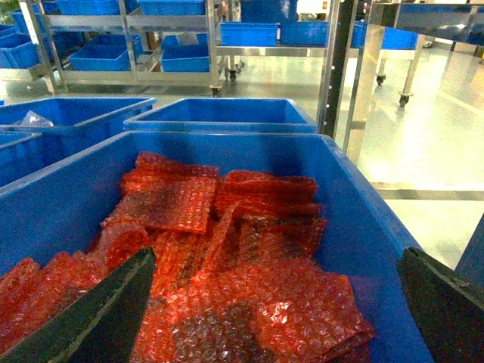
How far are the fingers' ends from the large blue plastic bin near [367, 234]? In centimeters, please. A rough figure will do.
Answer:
The large blue plastic bin near [367, 234] is 18 centimeters away.
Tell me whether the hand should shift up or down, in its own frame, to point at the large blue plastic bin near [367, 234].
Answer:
In the gripper's frame, pointing straight at the large blue plastic bin near [367, 234] requires the gripper to move down.
